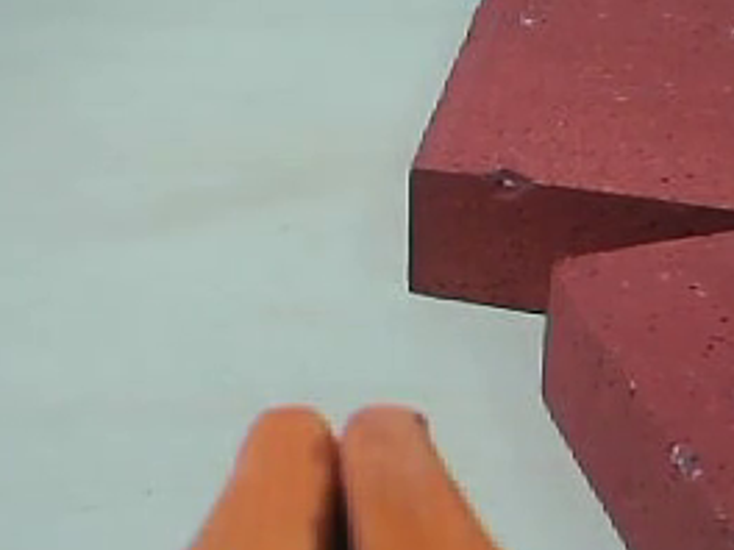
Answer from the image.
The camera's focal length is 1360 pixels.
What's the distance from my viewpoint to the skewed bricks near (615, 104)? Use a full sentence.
From the viewpoint of this photo, the skewed bricks near (615, 104) are 18.7 inches away.
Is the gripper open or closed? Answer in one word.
Closed
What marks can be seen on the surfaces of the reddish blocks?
The blocks have small dark pits and pale specks scattered over them.
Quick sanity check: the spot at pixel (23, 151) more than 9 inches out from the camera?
Yes.
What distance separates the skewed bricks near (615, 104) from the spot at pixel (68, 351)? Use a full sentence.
Taking depth into account, the skewed bricks near (615, 104) and the spot at pixel (68, 351) are 8.0 inches apart.
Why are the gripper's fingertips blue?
They aren't blue; they're orange.
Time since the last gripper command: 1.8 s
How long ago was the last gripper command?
The last gripper command was 1.8 seconds ago.
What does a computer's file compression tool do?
It makes files take up less storage space by encoding their data more efficiently.
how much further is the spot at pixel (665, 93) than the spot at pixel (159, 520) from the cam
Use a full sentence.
How much farther the spot at pixel (665, 93) is than the spot at pixel (159, 520) from the camera: 4.1 inches.
